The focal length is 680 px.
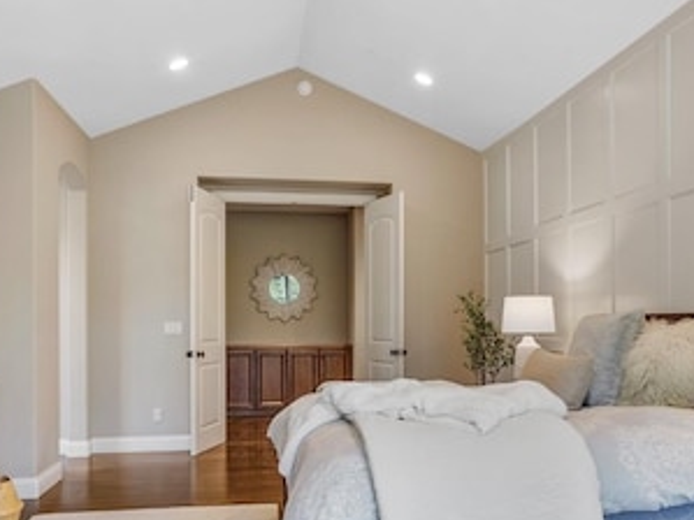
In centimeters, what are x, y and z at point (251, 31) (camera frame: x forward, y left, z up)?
(533, 69, 168)

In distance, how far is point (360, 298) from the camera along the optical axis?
803 centimetres

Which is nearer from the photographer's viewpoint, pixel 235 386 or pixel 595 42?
pixel 595 42

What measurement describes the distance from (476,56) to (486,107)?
736 mm

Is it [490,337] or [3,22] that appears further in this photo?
[490,337]

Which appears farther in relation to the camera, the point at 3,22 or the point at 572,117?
the point at 572,117

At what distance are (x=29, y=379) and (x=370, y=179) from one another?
11.1 feet

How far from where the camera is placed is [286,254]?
9083 millimetres

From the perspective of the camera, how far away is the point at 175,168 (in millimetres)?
6277

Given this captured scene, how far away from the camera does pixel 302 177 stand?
638 cm

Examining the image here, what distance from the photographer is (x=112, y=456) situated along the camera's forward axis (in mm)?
5785

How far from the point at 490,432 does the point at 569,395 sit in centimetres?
116

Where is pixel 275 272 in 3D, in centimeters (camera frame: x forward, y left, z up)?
(902, 92, -20)

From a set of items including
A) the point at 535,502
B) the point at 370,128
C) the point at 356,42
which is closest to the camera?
the point at 535,502

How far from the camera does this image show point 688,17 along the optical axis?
360 cm

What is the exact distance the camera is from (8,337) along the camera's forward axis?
451 cm

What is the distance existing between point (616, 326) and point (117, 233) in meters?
4.35

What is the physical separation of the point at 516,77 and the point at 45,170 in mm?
3386

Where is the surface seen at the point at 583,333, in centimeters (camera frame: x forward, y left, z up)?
(373, -132, -42)

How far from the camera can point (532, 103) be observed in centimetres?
529

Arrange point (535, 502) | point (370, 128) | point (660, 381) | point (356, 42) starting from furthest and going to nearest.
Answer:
point (370, 128) > point (356, 42) > point (660, 381) > point (535, 502)

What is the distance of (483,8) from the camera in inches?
173

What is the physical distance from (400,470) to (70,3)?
3.34 metres
